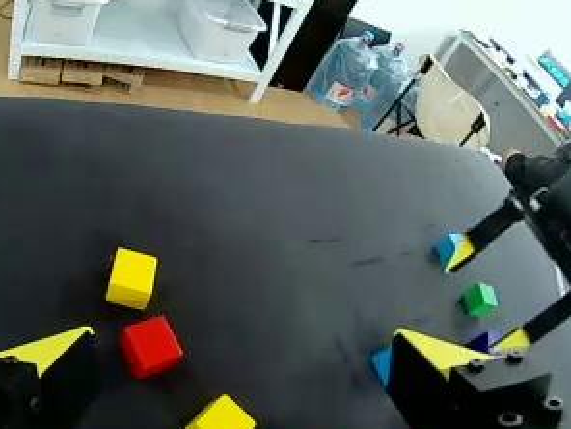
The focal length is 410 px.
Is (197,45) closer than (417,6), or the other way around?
(197,45)

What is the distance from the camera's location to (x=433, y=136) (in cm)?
174.4

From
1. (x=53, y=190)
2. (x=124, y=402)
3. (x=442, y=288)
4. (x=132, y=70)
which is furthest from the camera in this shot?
(x=132, y=70)

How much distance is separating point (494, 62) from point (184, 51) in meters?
2.185

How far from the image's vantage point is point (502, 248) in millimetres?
624

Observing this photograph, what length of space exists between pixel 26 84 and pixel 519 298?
1.706m

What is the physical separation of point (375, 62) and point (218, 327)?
6.925 ft

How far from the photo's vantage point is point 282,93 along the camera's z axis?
212.3 cm

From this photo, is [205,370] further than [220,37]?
No

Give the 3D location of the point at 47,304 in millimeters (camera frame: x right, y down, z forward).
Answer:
(-164, 66, 244)

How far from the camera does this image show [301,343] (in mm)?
334

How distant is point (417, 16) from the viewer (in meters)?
2.624

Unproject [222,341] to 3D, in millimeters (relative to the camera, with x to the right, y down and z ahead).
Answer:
(-47, 98, 300)

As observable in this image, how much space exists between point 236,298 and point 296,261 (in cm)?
8.0

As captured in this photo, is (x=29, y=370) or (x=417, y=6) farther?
(x=417, y=6)

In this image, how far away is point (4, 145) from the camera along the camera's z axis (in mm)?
296

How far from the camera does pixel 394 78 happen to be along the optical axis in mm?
2158

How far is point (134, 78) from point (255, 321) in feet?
4.886

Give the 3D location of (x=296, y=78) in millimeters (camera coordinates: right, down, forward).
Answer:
(67, -742, 2141)

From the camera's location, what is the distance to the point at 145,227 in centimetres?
32.8

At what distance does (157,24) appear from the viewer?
5.366ft

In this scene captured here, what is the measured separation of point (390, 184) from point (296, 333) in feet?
0.990

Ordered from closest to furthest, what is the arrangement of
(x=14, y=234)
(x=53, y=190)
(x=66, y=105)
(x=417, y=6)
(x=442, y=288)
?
(x=14, y=234) → (x=53, y=190) → (x=66, y=105) → (x=442, y=288) → (x=417, y=6)
